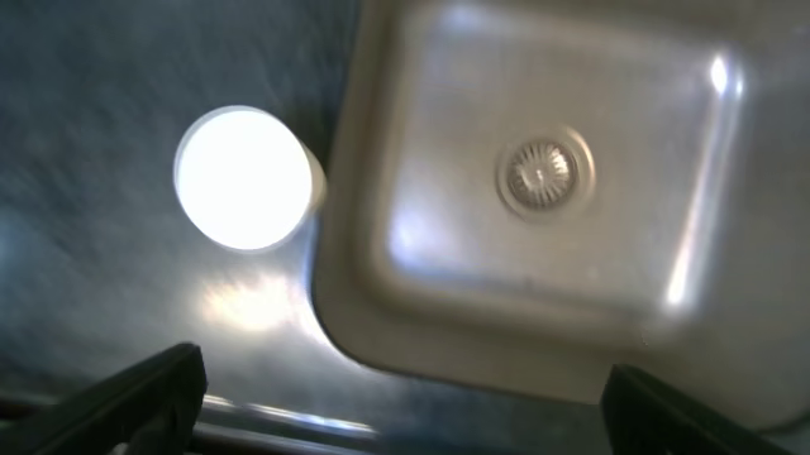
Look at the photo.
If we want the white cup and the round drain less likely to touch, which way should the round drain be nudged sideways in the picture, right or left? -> Right.
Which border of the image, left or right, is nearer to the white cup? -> Left.
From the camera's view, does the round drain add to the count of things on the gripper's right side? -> Yes.
